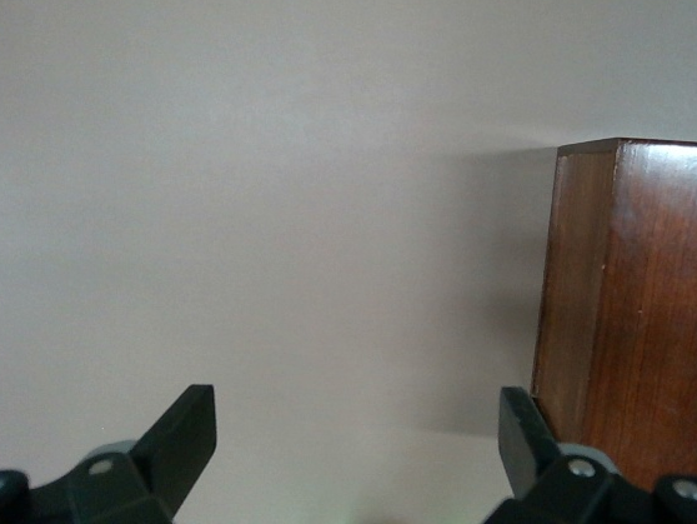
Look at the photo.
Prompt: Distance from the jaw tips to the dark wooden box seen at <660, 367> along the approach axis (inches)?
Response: It's 10.4 inches.

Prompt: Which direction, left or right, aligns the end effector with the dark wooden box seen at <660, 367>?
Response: That's right.

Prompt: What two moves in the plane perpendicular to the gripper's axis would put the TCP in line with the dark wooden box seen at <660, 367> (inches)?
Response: The gripper should go 10.1 inches right and 3.4 inches down.

